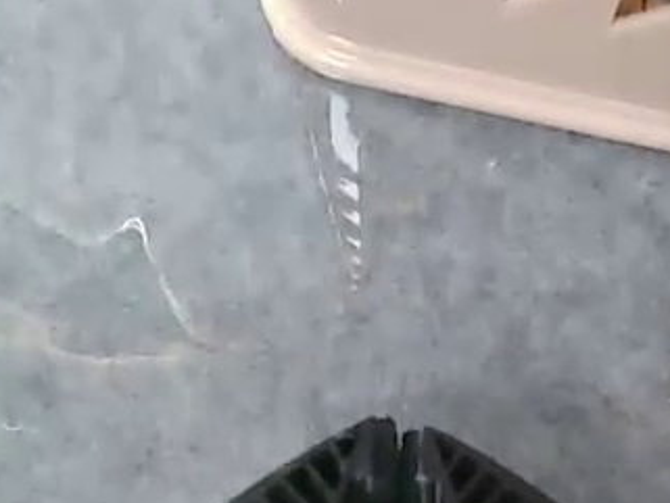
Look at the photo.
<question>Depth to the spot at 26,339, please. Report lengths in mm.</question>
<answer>152 millimeters.</answer>
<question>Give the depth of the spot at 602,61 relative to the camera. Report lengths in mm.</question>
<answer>Maybe 136 millimeters.</answer>
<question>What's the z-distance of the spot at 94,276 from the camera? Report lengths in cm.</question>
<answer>Close to 15.4 centimeters.</answer>
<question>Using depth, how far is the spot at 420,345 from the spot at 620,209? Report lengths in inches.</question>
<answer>I'd say 1.6 inches.</answer>
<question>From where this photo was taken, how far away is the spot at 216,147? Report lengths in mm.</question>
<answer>I'd estimate 159 millimeters.</answer>
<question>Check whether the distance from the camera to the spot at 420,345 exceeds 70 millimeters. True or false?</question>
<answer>True.</answer>
